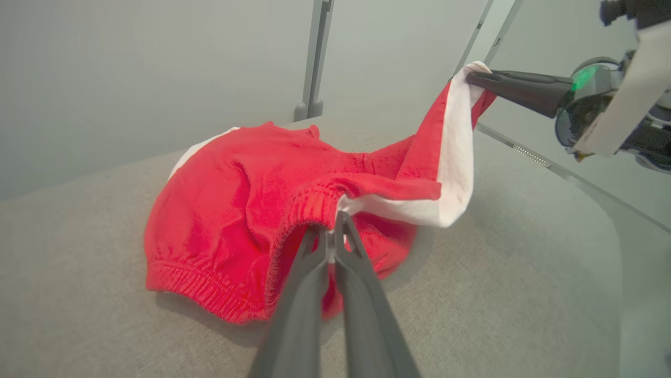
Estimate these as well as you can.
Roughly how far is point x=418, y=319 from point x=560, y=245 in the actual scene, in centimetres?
27.6 centimetres
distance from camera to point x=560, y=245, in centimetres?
33.9 centimetres
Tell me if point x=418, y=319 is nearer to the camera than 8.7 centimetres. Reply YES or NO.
NO
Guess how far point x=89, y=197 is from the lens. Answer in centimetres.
22.3 centimetres
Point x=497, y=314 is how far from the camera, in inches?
9.0 inches
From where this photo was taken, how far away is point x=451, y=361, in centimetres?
18.9 centimetres
